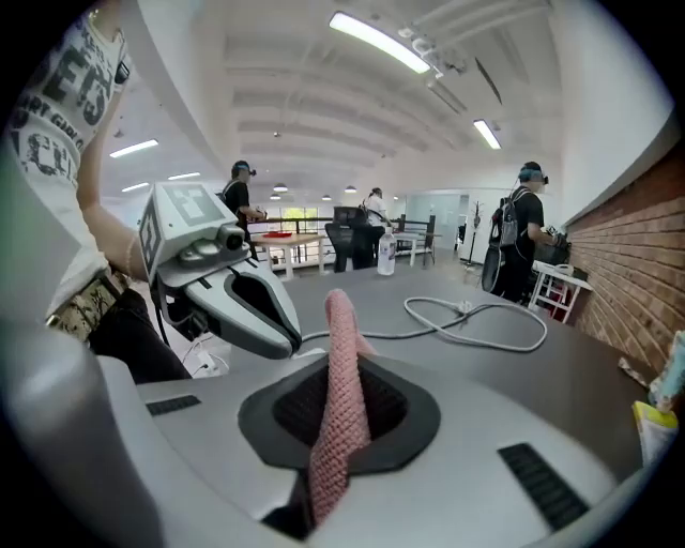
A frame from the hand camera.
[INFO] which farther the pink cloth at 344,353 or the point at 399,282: point at 399,282
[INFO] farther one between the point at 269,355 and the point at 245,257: point at 245,257
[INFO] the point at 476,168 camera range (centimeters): 336
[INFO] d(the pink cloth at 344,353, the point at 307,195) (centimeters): 627
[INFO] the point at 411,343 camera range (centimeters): 30
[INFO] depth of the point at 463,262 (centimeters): 427
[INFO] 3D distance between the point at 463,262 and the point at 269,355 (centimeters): 557
